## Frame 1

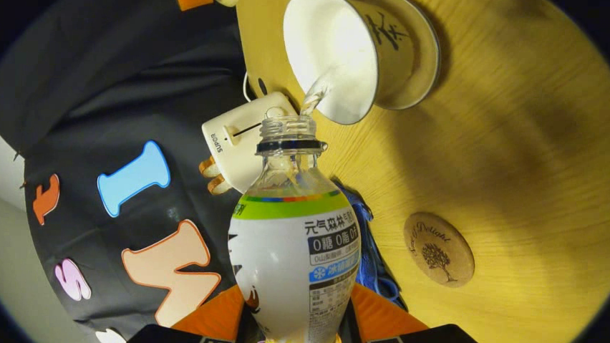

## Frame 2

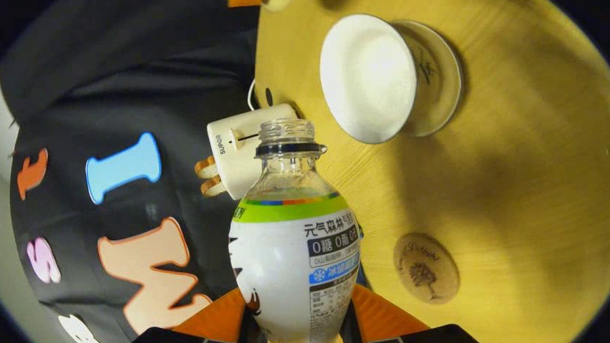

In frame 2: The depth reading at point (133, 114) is 59.5 cm.
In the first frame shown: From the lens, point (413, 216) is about 21.3 cm away.
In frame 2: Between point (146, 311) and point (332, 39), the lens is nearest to point (332, 39).
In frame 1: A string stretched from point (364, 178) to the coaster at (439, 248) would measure 13.6 cm.
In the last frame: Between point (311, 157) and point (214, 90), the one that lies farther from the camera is point (214, 90).
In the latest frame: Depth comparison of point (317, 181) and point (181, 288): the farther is point (181, 288).
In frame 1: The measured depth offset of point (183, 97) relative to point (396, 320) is 59.2 cm.
